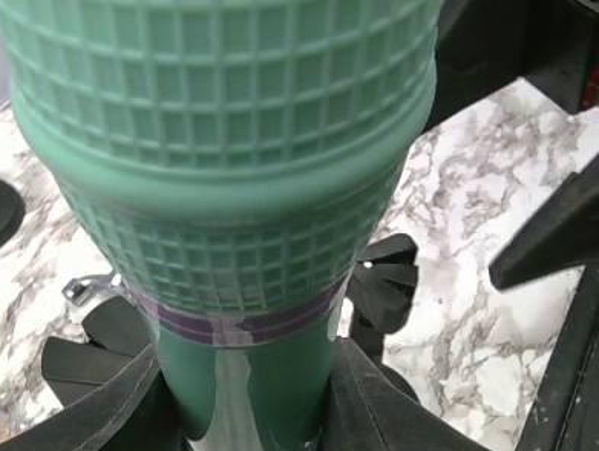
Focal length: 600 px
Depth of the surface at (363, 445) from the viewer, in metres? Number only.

0.080

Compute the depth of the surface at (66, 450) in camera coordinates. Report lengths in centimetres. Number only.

7.7

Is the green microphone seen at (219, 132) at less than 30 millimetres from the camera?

no

